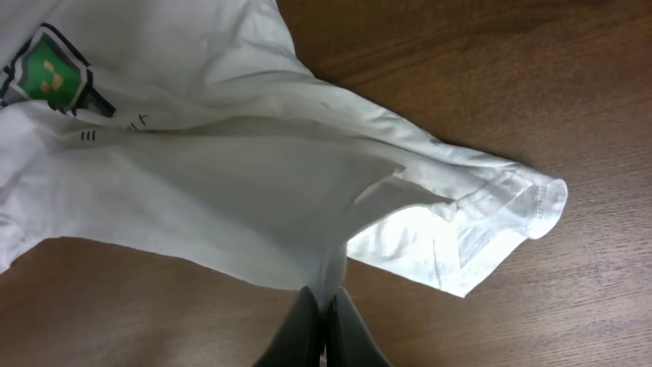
What's the camera depth reading for the point at x=127, y=55? Round it. Answer: That's 30 cm.
Calculate the distance from the point at x=337, y=136 to the point at x=160, y=130. Round it. Answer: My estimate is 16 cm.
Which object has the greater depth, the point at x=352, y=318 or the point at x=160, y=130? Answer: The point at x=160, y=130 is more distant.
Estimate how far from the lens the point at x=337, y=136 is. Round it. Answer: Somewhere near 27 cm.
Order the point at x=538, y=168 and the point at x=106, y=250 by distance to the camera: which is closest? Answer: Should be the point at x=538, y=168.
What is the true 3D distance from the point at x=352, y=318 to the point at x=620, y=84? Round it. Answer: It's about 29 cm.
how far away is the point at x=620, y=84 from the camera in this shot
Round it. Answer: Its depth is about 24 cm.
If I drew a straight line from the point at x=106, y=250 to the point at x=538, y=168, how long would it be? Round it. Answer: About 41 cm, straight-line.
